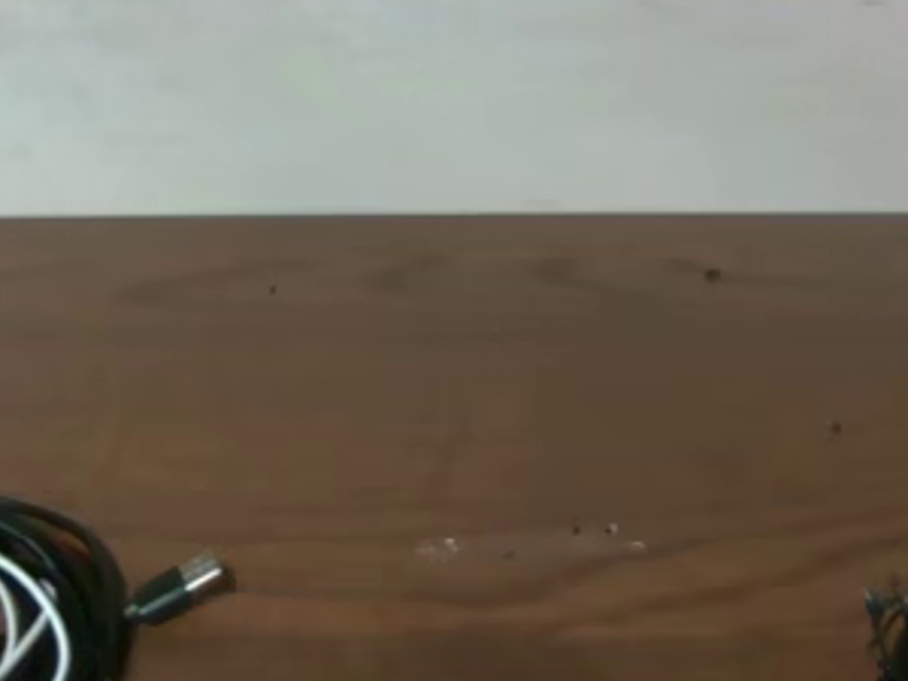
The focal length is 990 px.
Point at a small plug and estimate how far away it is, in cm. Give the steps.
Pixel: (195, 579)
Edges: (129, 617), (222, 567)
Span in the image = sqrt((222 - 129)^2 + (617 - 567)^2) = 106 px
Real span: about 3.4 cm
Depth = focal length * real span / span in the image = 990 * 3.4 / 106 = 31.8 cm
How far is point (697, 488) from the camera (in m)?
0.381
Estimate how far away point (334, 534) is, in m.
0.364
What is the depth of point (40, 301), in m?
0.525
